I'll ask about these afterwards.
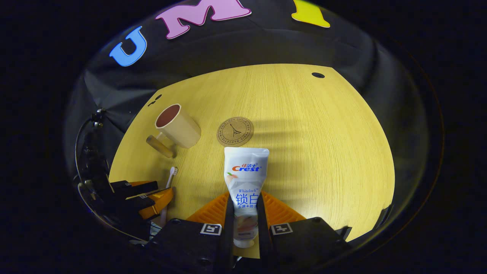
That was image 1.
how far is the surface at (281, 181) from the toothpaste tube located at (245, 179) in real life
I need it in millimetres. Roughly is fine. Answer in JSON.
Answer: {"answer_mm": 104}
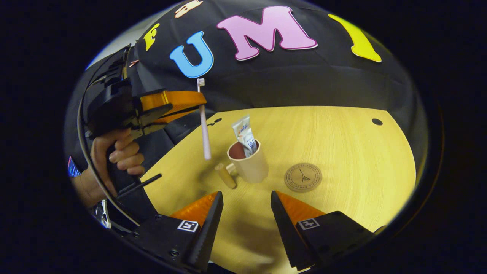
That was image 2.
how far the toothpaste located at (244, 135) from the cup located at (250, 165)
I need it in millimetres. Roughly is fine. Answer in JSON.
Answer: {"answer_mm": 70}
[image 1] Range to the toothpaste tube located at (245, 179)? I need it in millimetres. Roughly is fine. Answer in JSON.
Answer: {"answer_mm": 122}
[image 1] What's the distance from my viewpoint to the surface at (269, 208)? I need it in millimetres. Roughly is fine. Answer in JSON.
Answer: {"answer_mm": 97}
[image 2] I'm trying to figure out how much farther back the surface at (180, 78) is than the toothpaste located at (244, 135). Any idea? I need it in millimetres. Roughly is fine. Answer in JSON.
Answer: {"answer_mm": 392}
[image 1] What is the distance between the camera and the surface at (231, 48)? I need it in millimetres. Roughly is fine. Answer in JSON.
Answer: {"answer_mm": 387}
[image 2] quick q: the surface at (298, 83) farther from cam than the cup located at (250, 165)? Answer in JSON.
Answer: {"answer": true}
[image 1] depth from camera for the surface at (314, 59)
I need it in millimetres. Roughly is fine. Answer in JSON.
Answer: {"answer_mm": 361}
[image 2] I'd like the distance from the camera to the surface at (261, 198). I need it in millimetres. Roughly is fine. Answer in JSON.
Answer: {"answer_mm": 232}
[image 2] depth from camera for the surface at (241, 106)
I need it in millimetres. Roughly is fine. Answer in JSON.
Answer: {"answer_mm": 712}
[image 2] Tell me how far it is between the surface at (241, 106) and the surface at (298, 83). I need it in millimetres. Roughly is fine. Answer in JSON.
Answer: {"answer_mm": 367}
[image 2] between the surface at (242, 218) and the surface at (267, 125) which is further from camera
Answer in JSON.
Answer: {"answer": "surface at (267, 125)"}
